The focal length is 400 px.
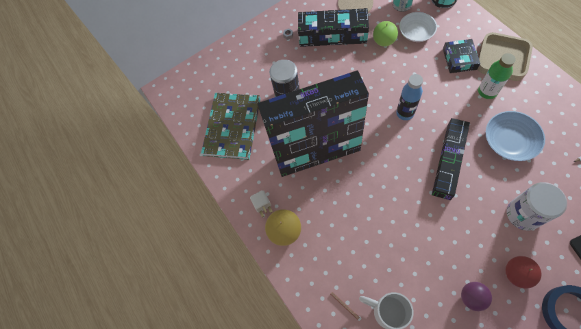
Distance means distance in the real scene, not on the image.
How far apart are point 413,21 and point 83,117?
1.669 m

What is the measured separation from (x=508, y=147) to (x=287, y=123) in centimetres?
55.5

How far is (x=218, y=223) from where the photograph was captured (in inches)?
69.05

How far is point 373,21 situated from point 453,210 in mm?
569

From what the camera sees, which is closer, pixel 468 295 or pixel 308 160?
pixel 468 295

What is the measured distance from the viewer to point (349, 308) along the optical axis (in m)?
0.845

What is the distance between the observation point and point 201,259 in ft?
5.578

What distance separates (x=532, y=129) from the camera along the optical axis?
0.949 metres

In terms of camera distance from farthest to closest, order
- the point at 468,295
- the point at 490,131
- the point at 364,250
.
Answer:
the point at 490,131 > the point at 364,250 > the point at 468,295

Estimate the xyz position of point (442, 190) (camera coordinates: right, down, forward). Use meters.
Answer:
(0.336, 0.058, 0.891)

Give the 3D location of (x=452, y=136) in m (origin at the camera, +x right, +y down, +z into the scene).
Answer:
(0.376, -0.064, 0.938)

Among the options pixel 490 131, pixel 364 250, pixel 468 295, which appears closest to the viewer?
pixel 468 295

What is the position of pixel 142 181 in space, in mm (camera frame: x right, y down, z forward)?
(-686, 78, 1868)

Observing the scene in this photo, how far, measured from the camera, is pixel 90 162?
1933 millimetres

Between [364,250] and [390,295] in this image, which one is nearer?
[390,295]

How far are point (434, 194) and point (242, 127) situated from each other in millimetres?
489

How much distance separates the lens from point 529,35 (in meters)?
1.965

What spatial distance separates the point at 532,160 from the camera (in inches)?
36.86

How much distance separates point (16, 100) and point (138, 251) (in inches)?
44.35

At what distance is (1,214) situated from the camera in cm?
187.3

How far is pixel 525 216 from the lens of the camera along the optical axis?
2.696 feet

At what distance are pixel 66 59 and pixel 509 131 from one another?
218.4 cm

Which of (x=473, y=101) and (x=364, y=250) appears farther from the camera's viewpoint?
(x=473, y=101)
